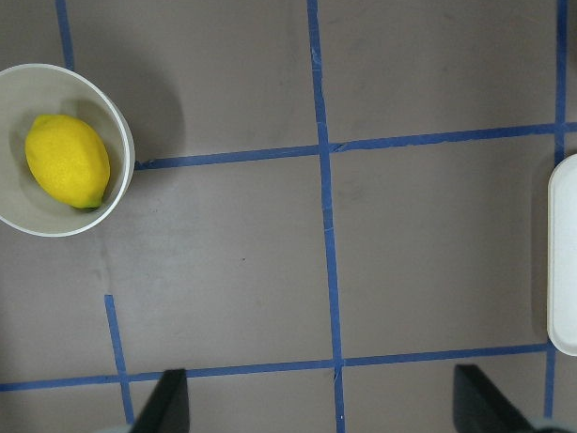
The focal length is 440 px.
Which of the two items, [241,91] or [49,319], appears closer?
[241,91]

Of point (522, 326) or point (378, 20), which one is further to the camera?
point (522, 326)

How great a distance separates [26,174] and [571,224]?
1.836 feet

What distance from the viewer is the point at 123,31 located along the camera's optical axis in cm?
42.7

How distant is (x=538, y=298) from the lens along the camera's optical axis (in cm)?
47.6

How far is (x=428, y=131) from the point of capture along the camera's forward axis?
44.2 centimetres

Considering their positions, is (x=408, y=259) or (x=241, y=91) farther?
(x=408, y=259)

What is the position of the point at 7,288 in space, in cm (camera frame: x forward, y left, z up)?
(48.2, 31.2, -8.0)

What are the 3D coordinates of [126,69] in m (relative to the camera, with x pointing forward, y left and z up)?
(0.435, 0.161, 0.146)

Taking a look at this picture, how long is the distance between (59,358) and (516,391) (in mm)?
525

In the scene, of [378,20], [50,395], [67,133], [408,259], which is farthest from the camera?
[50,395]

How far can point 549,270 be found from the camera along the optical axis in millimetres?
467

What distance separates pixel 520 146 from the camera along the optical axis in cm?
44.5

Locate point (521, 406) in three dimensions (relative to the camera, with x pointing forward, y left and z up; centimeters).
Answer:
(50.2, -26.9, -21.9)

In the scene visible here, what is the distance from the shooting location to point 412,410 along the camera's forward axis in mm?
505

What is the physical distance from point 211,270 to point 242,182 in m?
0.10

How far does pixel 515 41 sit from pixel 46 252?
0.53 meters

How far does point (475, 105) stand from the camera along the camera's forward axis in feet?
1.43

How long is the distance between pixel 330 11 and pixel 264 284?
28.4 cm

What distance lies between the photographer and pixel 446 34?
0.42 metres

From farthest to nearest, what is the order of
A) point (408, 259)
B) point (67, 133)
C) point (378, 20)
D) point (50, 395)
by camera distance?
point (50, 395)
point (408, 259)
point (378, 20)
point (67, 133)

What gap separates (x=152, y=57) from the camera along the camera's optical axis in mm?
432

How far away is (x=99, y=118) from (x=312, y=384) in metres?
0.37
